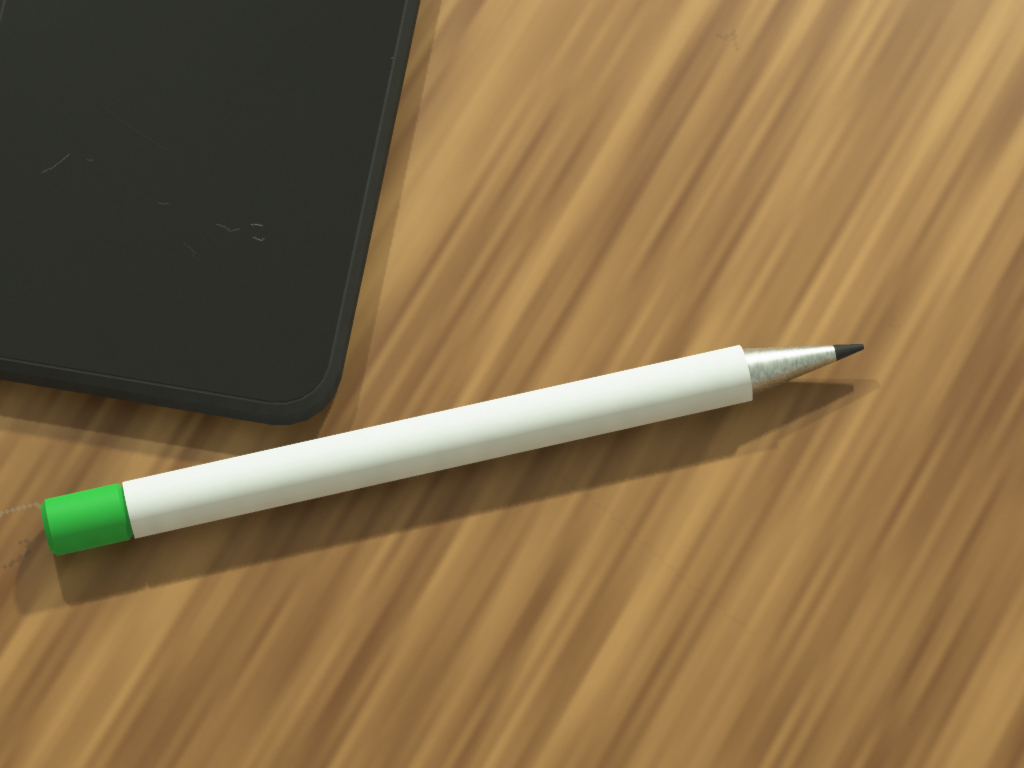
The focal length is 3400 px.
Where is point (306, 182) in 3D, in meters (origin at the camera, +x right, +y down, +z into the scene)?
(-0.037, -0.036, 0.611)

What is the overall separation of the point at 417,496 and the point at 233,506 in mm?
33

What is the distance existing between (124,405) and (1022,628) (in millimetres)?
163

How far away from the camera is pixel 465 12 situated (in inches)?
24.87

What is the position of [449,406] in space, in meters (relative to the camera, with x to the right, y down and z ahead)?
(-0.011, 0.004, 0.604)

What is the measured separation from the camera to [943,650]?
23.15 inches

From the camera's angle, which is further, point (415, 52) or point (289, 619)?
point (415, 52)

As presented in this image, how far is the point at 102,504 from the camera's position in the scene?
0.59 meters

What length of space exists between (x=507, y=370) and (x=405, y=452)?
2.8 cm

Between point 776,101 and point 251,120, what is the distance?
9.6 centimetres

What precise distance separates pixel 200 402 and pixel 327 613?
0.143 ft

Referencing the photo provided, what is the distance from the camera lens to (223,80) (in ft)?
2.03

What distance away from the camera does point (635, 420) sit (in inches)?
23.46

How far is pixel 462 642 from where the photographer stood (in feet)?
1.93

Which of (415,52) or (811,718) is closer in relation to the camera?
(811,718)

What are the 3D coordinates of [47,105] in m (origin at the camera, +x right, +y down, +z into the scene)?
(-0.084, -0.050, 0.616)

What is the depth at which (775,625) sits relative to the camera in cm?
59.0

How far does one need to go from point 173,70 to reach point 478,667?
0.12m

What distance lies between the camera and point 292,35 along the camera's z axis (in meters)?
0.62

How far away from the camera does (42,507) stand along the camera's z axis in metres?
0.59
